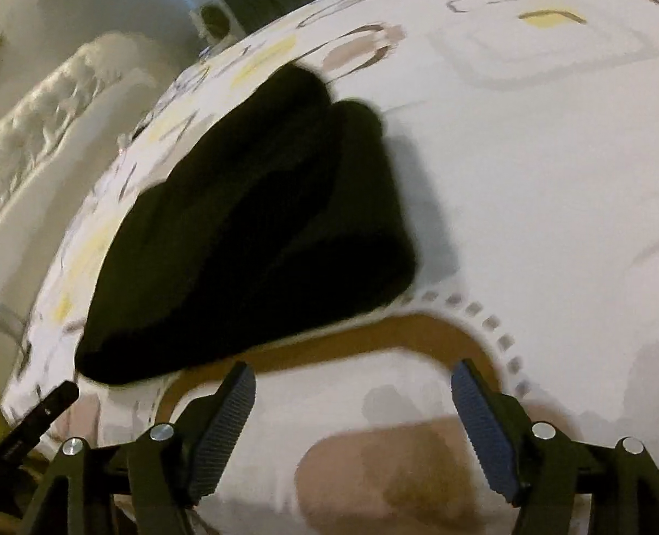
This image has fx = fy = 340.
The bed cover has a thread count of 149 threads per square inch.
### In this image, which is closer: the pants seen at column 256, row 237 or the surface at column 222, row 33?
pants seen at column 256, row 237

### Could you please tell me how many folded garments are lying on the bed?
One

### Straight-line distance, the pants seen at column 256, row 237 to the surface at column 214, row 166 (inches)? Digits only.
4.7

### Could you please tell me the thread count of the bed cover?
149 threads per square inch

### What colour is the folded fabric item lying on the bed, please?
Black

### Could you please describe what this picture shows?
A folded black cloth item lies on a bed with a patterned, mostly white cover, with a pale tufted headboard to the left and dark gripper fingers in the foreground.

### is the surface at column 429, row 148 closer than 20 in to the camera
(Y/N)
Y

